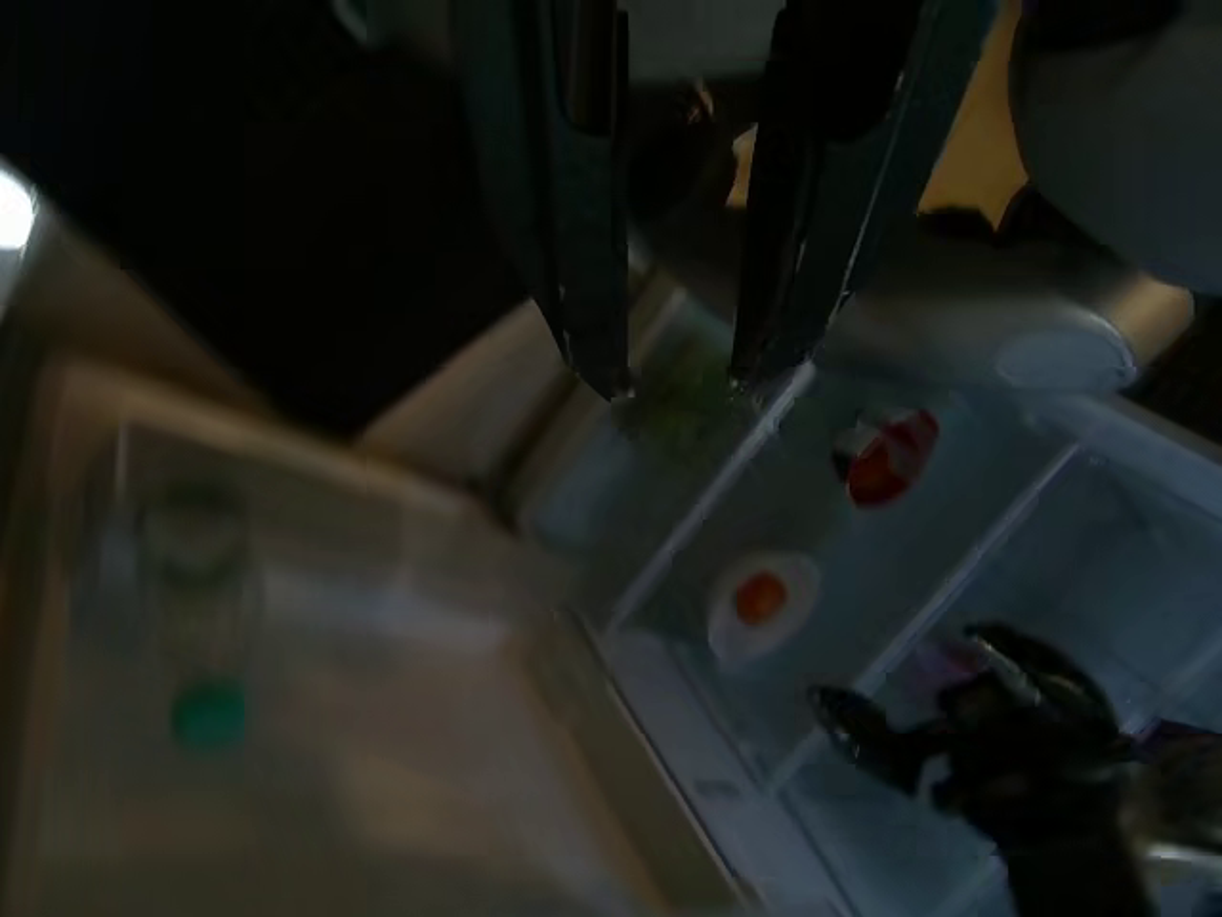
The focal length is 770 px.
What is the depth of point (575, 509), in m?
0.90
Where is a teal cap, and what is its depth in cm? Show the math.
Location: (210, 707)
Endpoints: (209, 681), (209, 749)
Size in pixels = 749 − 681 = 68 px
Actual size ≈ 2.9 cm
Depth = focal length × actual size ÷ size in pixels = 770 × 2.9 ÷ 68 = 32.8 cm
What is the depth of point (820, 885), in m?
0.67
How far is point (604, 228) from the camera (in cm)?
7.7
